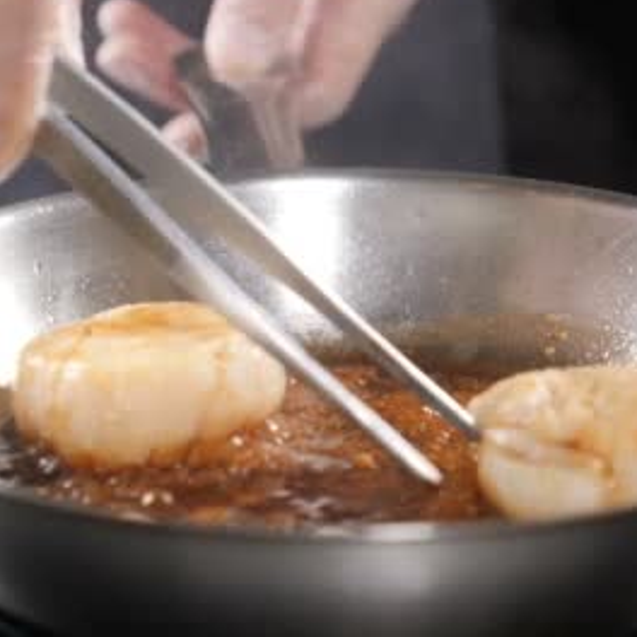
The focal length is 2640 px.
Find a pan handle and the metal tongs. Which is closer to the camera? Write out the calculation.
Pan handle: pixel (240, 124), depth ≈ 61.8 cm
Metal tongs: pixel (232, 223), depth ≈ 50.9 cm
Depths: 50.9 < 61.8
Closer to the camera: metal tongs
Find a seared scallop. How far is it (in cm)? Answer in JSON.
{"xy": [614, 435], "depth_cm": 46.6}
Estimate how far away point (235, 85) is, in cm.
60.9
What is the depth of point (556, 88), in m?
0.755
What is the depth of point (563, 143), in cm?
76.5
